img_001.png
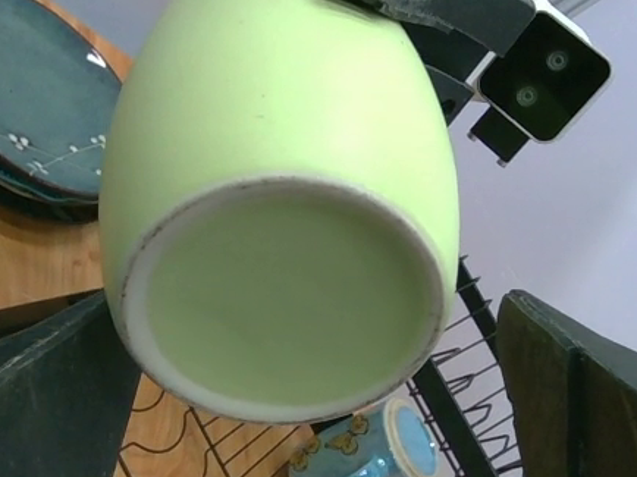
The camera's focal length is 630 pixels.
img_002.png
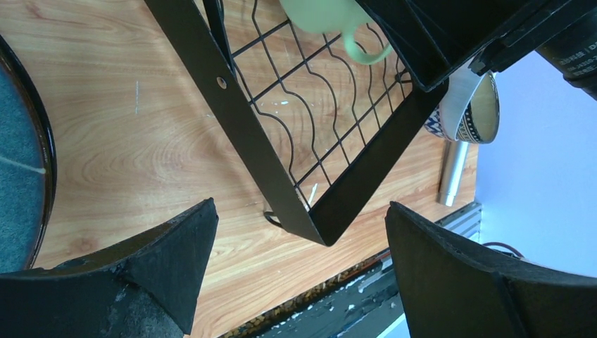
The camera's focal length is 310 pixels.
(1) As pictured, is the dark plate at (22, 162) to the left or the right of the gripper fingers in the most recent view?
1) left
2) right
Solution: 1) left
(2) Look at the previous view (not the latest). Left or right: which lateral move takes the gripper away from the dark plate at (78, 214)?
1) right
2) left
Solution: 1) right
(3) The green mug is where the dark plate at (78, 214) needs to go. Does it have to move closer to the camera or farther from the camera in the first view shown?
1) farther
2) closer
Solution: 2) closer
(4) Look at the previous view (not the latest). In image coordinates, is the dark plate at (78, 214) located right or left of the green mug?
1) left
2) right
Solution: 1) left
